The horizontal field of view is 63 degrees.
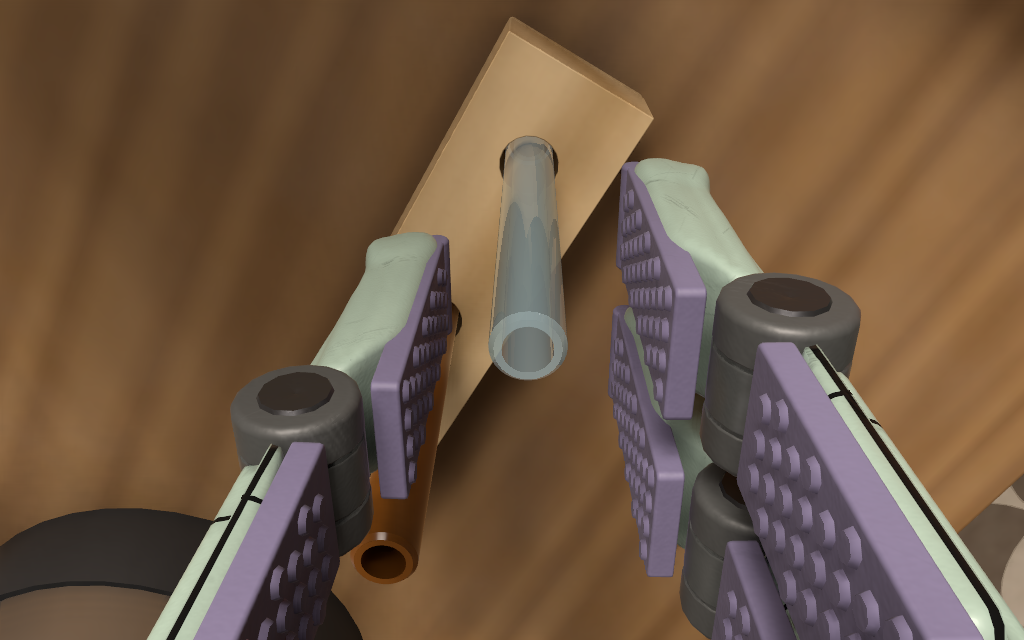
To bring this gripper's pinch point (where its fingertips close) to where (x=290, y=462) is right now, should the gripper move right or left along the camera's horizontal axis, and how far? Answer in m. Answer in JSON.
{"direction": "left", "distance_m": 0.026}

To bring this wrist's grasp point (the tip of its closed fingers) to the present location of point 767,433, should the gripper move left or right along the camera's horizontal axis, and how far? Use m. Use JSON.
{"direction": "right", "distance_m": 0.021}

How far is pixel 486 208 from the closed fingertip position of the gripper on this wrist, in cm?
8.6

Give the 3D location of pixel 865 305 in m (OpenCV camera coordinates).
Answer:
(0.105, -0.004, 0.248)

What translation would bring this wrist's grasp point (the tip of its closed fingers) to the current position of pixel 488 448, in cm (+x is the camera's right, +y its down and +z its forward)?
(-1.1, 4.0, 14.5)

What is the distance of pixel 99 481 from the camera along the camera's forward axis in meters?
0.285

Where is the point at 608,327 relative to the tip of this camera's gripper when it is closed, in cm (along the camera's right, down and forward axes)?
(2.6, 0.0, 12.3)

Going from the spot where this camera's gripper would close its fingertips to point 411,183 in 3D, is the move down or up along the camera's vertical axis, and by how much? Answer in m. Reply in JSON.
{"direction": "up", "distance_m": 0.040}

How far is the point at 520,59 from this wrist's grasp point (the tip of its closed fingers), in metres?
0.089

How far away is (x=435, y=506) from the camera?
0.288 metres

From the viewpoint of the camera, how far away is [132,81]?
0.221m

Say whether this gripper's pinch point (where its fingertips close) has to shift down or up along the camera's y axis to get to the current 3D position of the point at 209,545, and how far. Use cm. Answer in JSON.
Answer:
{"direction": "down", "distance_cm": 2.0}

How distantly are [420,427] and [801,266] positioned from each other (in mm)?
162

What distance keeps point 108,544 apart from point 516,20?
21.3 cm

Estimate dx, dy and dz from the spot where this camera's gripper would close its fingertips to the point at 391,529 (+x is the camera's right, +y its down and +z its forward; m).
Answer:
(-0.024, 0.034, 0.015)

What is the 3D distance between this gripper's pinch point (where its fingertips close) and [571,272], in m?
0.117

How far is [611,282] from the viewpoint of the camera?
0.246 metres

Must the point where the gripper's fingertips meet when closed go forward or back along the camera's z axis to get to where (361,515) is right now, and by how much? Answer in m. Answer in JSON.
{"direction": "back", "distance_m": 0.029}

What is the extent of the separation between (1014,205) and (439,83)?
0.532 feet

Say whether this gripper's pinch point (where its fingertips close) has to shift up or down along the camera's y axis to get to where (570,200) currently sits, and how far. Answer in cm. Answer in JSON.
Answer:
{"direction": "up", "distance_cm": 3.2}
